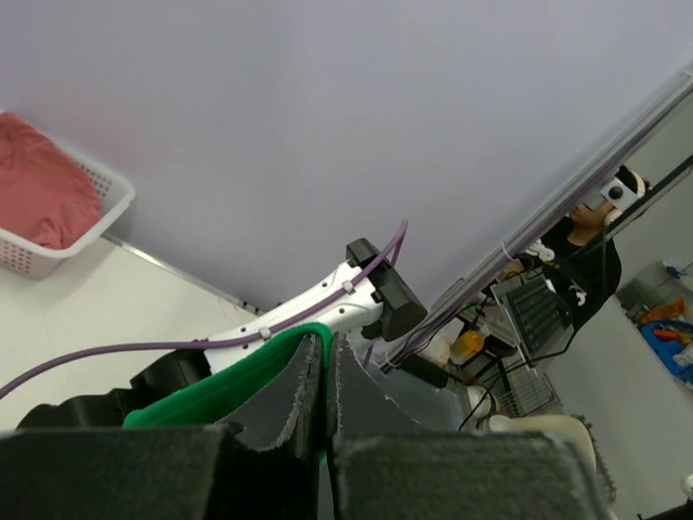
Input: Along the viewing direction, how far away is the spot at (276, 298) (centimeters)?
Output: 97.3 cm
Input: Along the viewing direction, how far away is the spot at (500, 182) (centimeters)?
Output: 79.7 cm
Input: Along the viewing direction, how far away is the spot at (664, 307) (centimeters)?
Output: 245.2 cm
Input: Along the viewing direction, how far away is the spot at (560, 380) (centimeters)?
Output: 261.2 cm
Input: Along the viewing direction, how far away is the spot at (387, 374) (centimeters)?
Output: 103.8 cm
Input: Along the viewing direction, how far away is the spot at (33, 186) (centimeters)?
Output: 74.3 cm
